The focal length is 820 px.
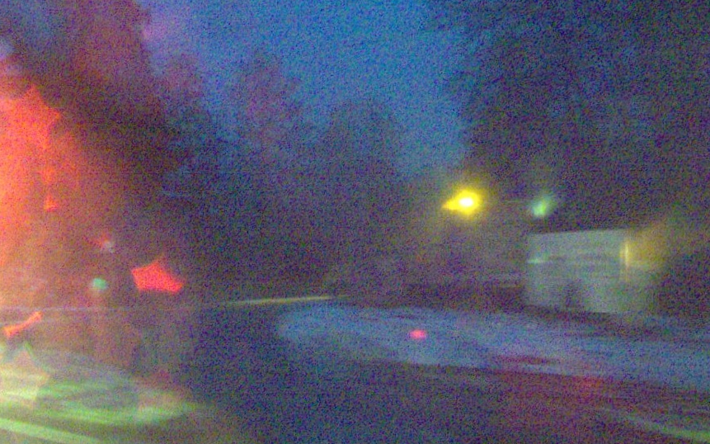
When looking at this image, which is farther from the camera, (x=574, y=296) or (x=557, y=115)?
(x=557, y=115)

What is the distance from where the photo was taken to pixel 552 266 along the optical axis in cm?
1931

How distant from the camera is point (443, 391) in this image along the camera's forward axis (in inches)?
423

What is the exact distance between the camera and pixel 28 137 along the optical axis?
36.9m

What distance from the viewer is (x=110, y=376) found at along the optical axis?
1024 centimetres

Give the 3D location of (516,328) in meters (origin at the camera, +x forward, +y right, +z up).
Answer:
(17.91, 3.25, -2.14)

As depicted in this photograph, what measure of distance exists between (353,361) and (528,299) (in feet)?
27.3

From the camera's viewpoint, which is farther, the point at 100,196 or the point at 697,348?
the point at 100,196

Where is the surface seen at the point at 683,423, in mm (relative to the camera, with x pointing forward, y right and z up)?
(8963, 3215, -1976)

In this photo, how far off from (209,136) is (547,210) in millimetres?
50138

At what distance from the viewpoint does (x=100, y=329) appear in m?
21.4

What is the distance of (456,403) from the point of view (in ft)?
32.6

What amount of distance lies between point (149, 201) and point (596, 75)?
21.4 meters

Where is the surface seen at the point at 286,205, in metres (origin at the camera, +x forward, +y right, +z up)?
(69.70, -5.87, 1.40)

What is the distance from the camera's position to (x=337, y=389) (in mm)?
10724

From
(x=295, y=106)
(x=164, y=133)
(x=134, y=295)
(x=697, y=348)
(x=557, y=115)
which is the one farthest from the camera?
(x=295, y=106)

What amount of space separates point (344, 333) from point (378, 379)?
6476 mm

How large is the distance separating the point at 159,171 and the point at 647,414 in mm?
32204

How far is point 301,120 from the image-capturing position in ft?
234

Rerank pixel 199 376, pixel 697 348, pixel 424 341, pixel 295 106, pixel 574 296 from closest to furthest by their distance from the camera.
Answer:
pixel 199 376 < pixel 697 348 < pixel 424 341 < pixel 574 296 < pixel 295 106

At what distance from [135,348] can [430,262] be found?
11.3 meters

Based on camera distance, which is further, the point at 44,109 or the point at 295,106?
the point at 295,106

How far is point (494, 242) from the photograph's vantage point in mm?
21367
